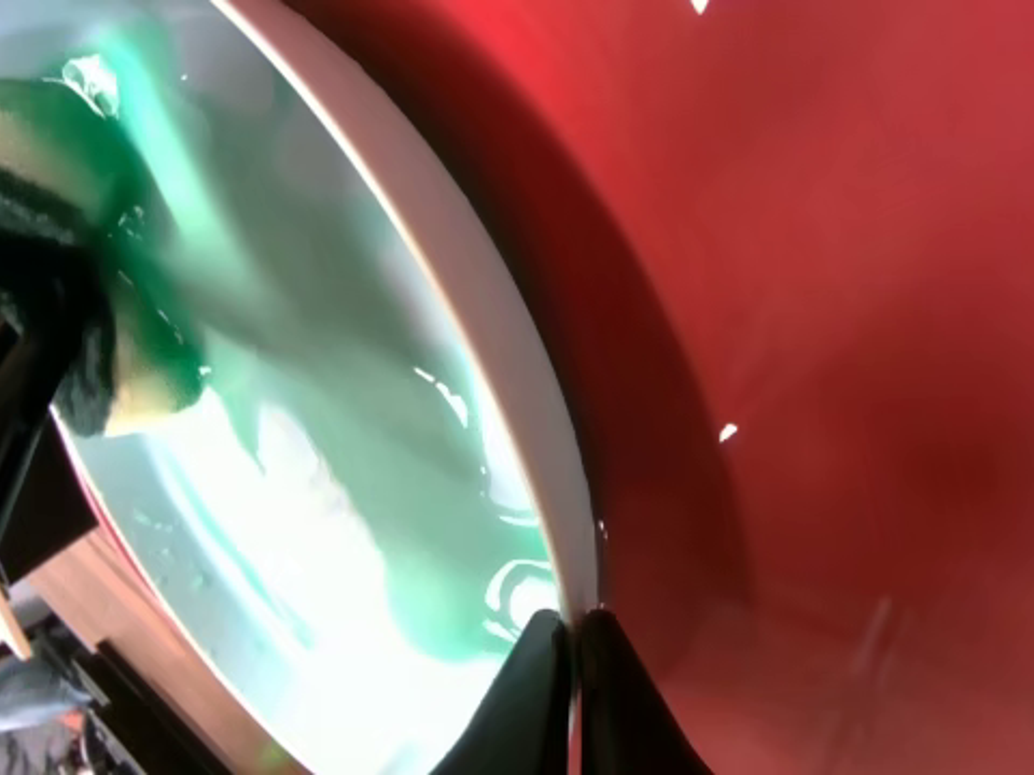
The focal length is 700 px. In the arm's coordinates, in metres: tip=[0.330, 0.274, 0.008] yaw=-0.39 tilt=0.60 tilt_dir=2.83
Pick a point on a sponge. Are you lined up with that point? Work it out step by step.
Sponge: pixel (1, 175)
Spot straight below the gripper: (634, 573)
Error right in the image ~ -0.131 m
Error up in the image ~ 0.049 m
Image right, in the arm's axes = (cos(yaw), sin(yaw)) = (cos(-0.39), sin(-0.39)) = (0.925, -0.380)
Image up, in the arm's axes = (-sin(yaw), cos(yaw)) = (0.380, 0.925)
Move = error right * image right + error up * image up = -0.131 * (0.925, -0.380) + 0.049 * (0.380, 0.925) = (-0.103, 0.095) m
Goal = tip + move = (0.330, 0.274) + (-0.103, 0.095) = (0.227, 0.369) m
Distance to move = sqrt((-0.103)**2 + 0.095**2) = 0.140 m
Lined up (within 0.02 m)? 0.140 >= 0.02, so no
